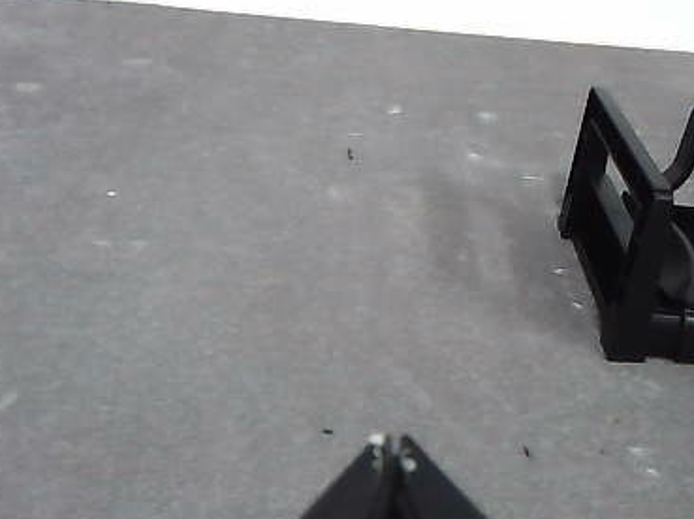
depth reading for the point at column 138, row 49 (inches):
26
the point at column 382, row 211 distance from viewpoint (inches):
18
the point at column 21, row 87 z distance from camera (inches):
22
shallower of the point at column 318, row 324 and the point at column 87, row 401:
point at column 87, row 401
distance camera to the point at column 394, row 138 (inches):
22
